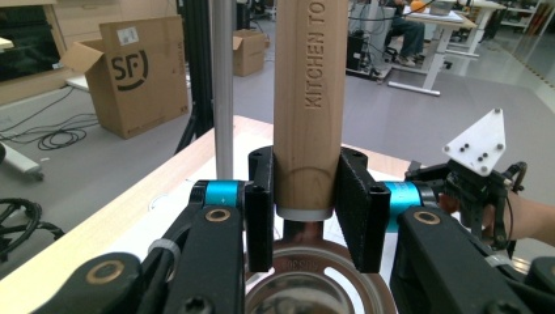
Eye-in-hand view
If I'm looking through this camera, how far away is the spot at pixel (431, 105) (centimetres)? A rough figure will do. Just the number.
260
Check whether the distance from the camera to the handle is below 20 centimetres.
yep
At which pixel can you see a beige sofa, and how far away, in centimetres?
not in view
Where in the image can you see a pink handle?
pink handle not visible
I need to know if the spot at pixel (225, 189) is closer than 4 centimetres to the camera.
nope
